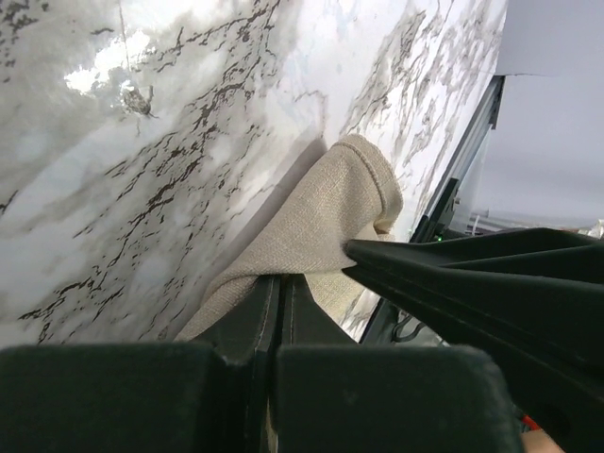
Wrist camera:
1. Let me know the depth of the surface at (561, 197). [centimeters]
about 63.9 cm
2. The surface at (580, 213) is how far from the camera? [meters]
about 0.641 m
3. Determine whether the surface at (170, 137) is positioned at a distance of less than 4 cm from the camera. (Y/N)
N
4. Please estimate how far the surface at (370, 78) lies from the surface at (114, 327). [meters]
about 0.162 m
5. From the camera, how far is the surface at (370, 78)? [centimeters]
about 18.9 cm
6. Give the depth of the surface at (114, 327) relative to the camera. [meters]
about 0.100 m
